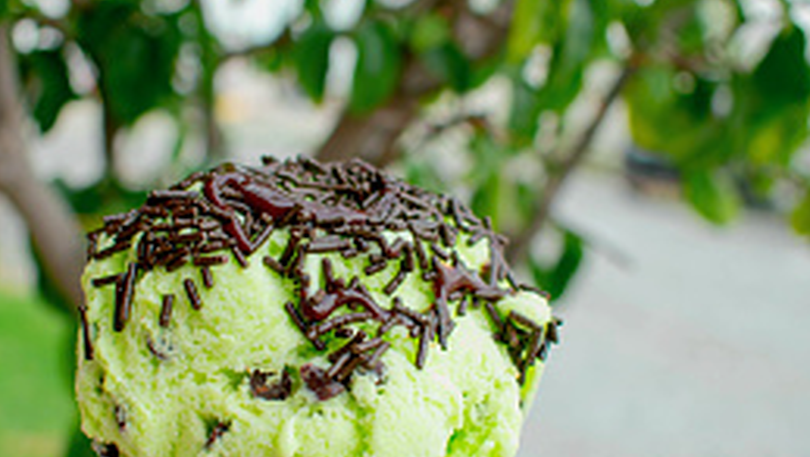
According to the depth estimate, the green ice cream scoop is 9.6 inches from the camera.
